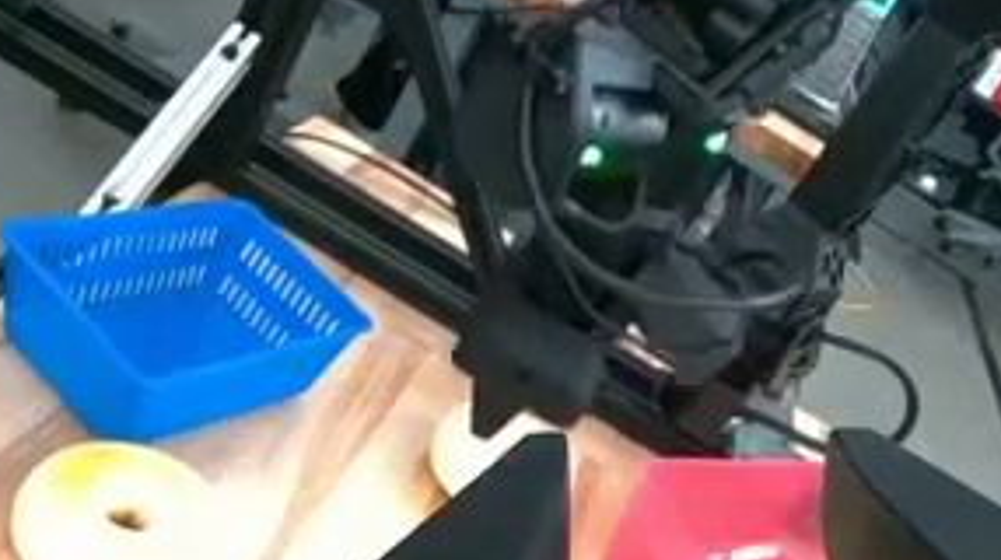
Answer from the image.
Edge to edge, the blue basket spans 16.2 centimetres.
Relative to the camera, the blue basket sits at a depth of 61.5 centimetres.
